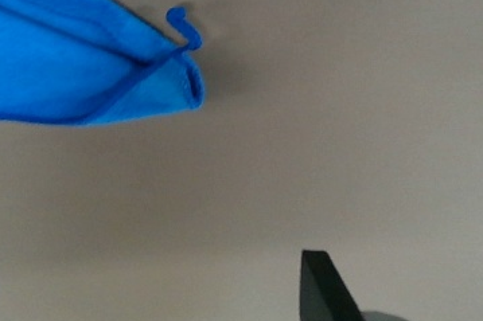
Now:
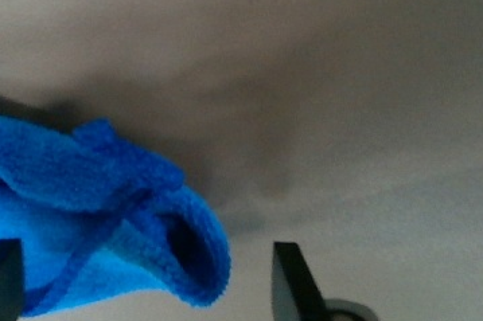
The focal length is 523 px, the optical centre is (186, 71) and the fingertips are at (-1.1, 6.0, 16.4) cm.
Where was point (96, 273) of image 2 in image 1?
[134, 99]
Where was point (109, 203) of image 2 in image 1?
[156, 56]
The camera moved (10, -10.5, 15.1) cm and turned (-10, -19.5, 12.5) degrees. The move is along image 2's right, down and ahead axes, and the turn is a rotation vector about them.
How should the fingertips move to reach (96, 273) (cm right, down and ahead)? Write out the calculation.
Same point in image 1: (134, 99)
Lens distortion: small
With the camera's turn undone = (134, 99) rotated by (10, 19.5, -12.5) degrees = (311, -2)
Disparity in y = -2 − 273 = -275 px
Pixels from centre = -2 − 71 = -73 px
Depth = (focal length × move down − pixels from centre × move ahead) / disparity = (523 × (-10.5) − (-73) × 15.1) / (-275) = (-5491.5 − (-1102.3)) / (-275) = -4389.2 / (-275) = 16.0 cm
Right of the camera = (x − centre x) × depth / focal length = (96 − 186) × 16.0 / 523 = -2.8 cm
Down from the camera = (y − centre y) × depth / focal length = (273 − 71) × 16.0 / 523 = 6.2 cm
From the fingertips = (right, down, depth) − fingertips = (-2.8, 6.2, 16.0) − (-1.1, 6.0, 16.4) = (-1.7, 0.2, -0.4) cm
Between the fingers? yes
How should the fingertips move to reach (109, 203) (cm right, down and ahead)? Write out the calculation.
Same point in image 1: (156, 56)
Lens distortion: small
With the camera's turn undone = (156, 56) rotated by (10, 19.5, -12.5) degrees = (325, -52)
Disparity in y = -52 − 203 = -255 px
Pixels from centre = -52 − 71 = -123 px
Depth = (focal length × move down − pixels from centre × move ahead) / disparity = (523 × (-10.5) − (-123) × 15.1) / (-255) = (-5491.5 − (-1857.3)) / (-255) = -3634.2 / (-255) = 14.3 cm
Right of the camera = (x − centre x) × depth / focal length = (109 − 186) × 14.3 / 523 = -2.1 cm
Down from the camera = (y − centre y) × depth / focal length = (203 − 71) × 14.3 / 523 = 3.6 cm
From the fingertips = (right, down, depth) − fingertips = (-2.1, 3.6, 14.3) − (-1.1, 6.0, 16.4) = (-1.0, -2.4, -2.1) cm
Between the fingers? no
